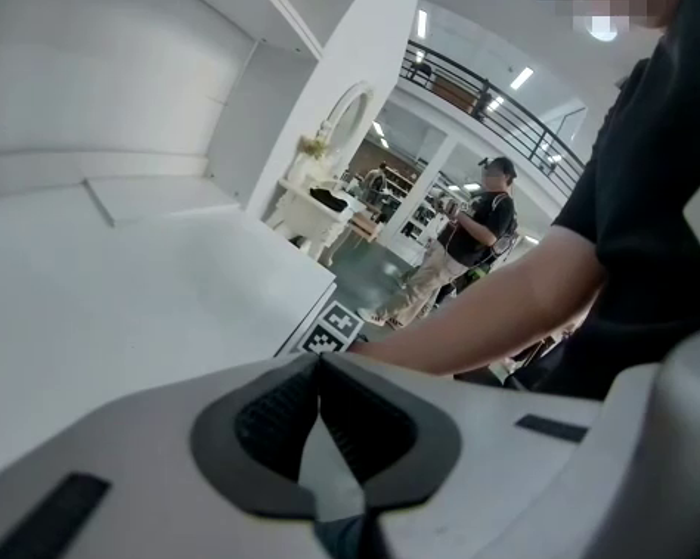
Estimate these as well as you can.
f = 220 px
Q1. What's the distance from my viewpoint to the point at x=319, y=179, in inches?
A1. 52.5 inches

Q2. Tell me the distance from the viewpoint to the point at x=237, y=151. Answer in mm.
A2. 564 millimetres

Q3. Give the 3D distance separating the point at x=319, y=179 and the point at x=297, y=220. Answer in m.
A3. 0.329 metres

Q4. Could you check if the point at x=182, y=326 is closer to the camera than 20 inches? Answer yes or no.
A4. Yes

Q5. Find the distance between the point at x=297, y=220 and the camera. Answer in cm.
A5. 126.4 centimetres

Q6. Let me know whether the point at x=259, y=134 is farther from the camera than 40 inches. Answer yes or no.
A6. No

